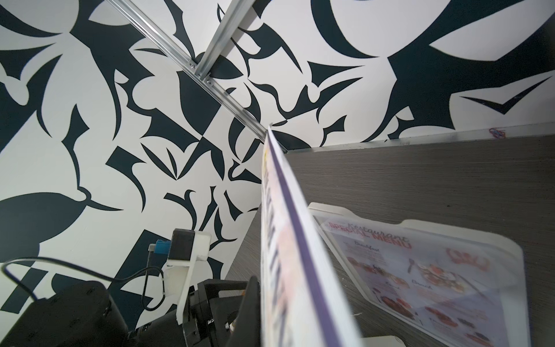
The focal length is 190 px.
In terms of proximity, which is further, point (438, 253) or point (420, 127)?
point (420, 127)

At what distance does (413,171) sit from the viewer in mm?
381

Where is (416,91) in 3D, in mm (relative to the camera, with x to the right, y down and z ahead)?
(278, -145, 360)

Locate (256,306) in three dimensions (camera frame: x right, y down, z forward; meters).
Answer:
(-0.004, 0.046, 0.073)

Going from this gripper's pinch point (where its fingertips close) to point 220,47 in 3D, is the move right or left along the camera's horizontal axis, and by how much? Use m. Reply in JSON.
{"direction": "left", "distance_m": 0.112}

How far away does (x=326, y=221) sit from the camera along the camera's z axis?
22.8 centimetres

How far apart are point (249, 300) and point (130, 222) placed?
2.079 ft

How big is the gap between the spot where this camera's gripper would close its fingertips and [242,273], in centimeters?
57.5

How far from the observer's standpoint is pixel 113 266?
55.1 cm

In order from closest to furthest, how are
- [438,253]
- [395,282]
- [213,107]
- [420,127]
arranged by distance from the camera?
1. [438,253]
2. [395,282]
3. [420,127]
4. [213,107]

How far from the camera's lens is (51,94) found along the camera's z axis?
1.536 feet

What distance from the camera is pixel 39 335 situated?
15.1 centimetres

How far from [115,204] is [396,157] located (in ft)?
2.39

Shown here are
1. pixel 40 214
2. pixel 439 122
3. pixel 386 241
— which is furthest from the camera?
pixel 40 214

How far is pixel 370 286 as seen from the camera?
10.76 inches

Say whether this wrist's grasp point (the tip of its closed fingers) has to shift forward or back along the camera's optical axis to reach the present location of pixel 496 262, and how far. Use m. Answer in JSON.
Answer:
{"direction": "forward", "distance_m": 0.022}

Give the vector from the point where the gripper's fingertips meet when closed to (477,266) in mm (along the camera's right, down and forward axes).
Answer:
(139, 5, 33)

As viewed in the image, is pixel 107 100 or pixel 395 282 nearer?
pixel 395 282

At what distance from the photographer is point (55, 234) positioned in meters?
0.48

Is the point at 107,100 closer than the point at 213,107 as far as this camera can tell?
Yes

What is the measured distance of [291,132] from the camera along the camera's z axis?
0.69 m

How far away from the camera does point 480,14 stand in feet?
0.80

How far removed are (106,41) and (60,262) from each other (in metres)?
0.55

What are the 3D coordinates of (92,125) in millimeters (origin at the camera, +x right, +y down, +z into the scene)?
(-459, -121, 512)

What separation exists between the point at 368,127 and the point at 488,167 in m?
0.23

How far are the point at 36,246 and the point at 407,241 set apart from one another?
0.75 m

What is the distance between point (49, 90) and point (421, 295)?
79.5 cm
